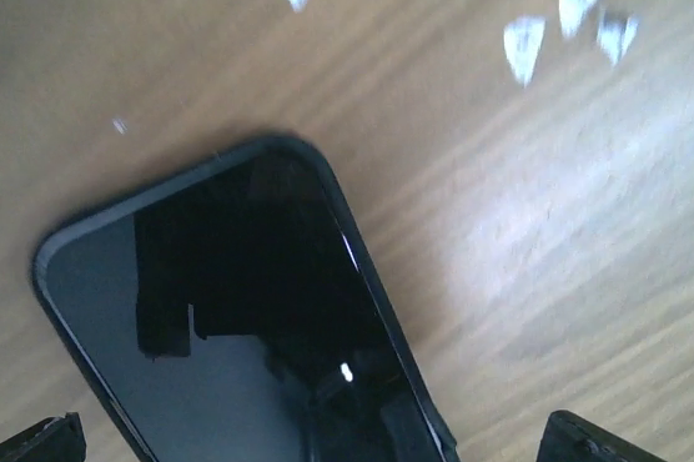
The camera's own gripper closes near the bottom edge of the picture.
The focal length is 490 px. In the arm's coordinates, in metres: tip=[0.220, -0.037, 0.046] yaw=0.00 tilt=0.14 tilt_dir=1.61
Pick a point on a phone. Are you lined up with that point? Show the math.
Phone: at (216, 304)
Spot straight below the gripper: (309, 365)
Offset right in the image ≈ -0.022 m
Offset up in the image ≈ 0.018 m
Image right, in the arm's axes = (cos(yaw), sin(yaw)) = (cos(0.00), sin(0.00)) = (1.000, 0.000)
Image up, in the arm's axes = (-sin(yaw), cos(yaw)) = (0.000, 1.000)
Move = offset right · image right + offset up · image up = -0.022 · (1.000, 0.000) + 0.018 · (0.000, 1.000) = (-0.022, 0.018) m
Goal = tip + move = (0.220, -0.037) + (-0.022, 0.018) = (0.198, -0.019) m
Distance to move = √((-0.022)² + 0.018²) = 0.028 m
Lined up (within 0.02 m)? 0.028 ≥ 0.02, so no
